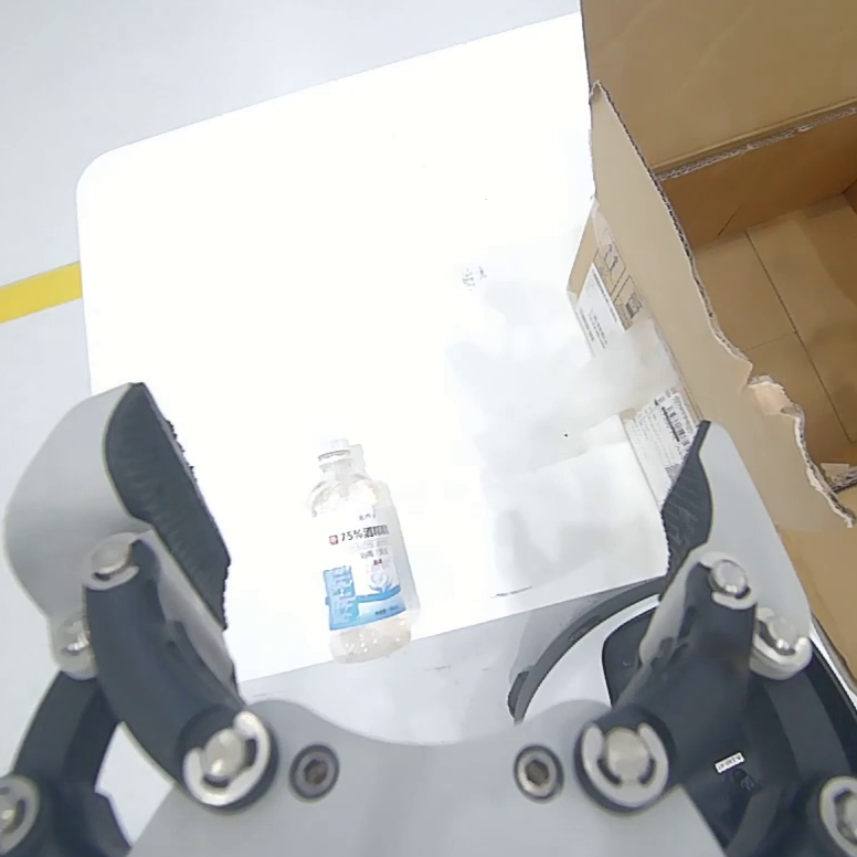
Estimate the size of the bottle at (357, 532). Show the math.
Real size: about 17.7 cm
Edges: (344, 440), (376, 656)
Apparent size = sqrt((376 - 344)^2 + (656 - 440)^2) = 218 px
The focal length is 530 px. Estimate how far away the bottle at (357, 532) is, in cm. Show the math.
Distance = focal length * real size / apparent size = 530 * 17.7 / 218 = 43.0 cm
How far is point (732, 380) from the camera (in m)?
0.210
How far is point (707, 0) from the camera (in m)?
0.277
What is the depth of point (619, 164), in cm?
24.4
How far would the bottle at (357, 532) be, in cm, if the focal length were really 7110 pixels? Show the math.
Distance = focal length * real size / apparent size = 7110 * 17.7 / 218 = 577.3 cm
